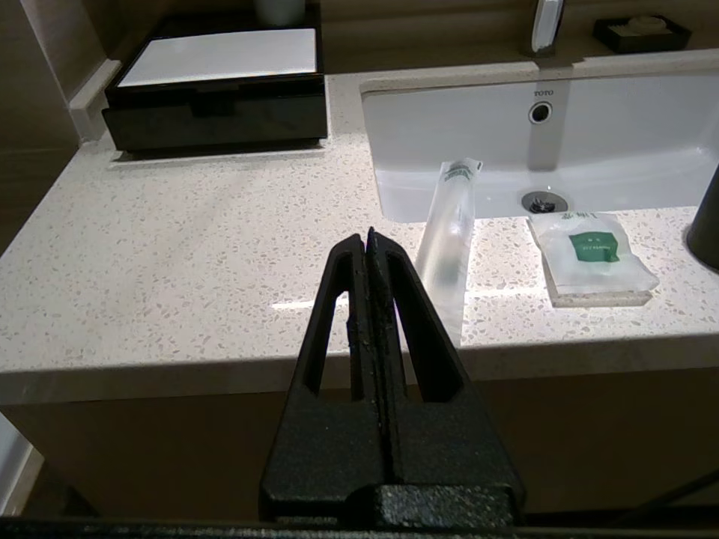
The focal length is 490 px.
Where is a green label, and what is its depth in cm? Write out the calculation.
Pixel: (596, 244)
Opposite edges: (574, 247), (617, 247)
Size in the image = 617 - 574 = 43 px
Physical size ≈ 2.8 cm
Depth = focal length · physical size / size in the image = 490 · 2.8 / 43 = 31.9 cm
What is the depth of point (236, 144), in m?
0.495
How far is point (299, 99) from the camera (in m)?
0.459
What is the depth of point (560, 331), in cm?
30.7
